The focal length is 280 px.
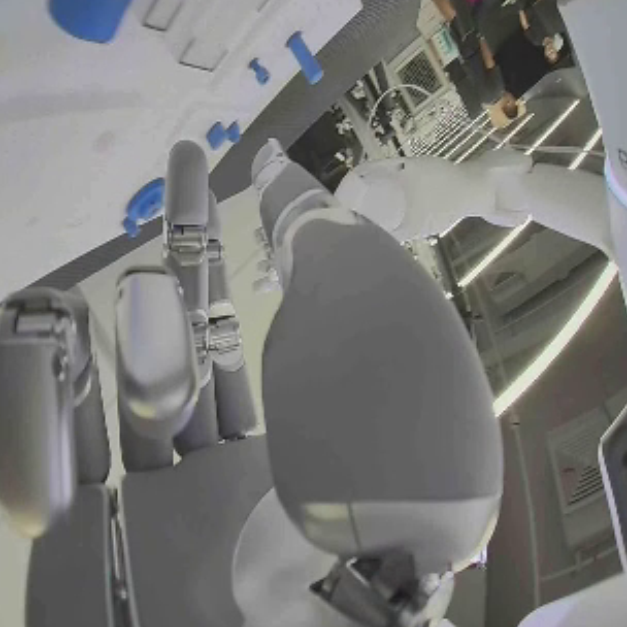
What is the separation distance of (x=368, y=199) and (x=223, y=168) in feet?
0.85

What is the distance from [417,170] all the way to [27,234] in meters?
0.51

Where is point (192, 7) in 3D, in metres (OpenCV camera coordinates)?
(-0.059, -0.132, 0.101)

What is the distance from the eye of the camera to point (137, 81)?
130 mm

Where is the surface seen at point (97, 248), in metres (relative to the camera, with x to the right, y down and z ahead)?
(-0.297, -0.067, 0.304)

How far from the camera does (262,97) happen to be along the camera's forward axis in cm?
30.3

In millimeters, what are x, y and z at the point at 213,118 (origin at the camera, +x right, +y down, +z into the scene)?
(-103, -167, 253)

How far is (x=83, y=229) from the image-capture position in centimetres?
22.6

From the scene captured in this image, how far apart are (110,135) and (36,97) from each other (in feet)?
0.26

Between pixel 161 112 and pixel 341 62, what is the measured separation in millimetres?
351

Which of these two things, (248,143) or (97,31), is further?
(248,143)

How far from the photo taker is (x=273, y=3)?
156 millimetres

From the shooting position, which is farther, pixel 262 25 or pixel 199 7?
pixel 262 25

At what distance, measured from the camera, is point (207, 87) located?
0.646ft

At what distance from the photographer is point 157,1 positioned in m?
0.08

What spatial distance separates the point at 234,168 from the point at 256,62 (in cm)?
32.2

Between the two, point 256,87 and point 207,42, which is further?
point 256,87

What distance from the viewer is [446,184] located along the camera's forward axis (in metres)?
0.43

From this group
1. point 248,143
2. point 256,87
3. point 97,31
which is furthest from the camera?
point 248,143

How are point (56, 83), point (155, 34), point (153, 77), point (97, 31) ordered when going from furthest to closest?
1. point (153, 77)
2. point (155, 34)
3. point (56, 83)
4. point (97, 31)

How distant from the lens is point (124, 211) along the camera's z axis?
275 mm

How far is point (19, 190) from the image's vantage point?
0.351ft

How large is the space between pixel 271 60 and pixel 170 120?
0.12 meters
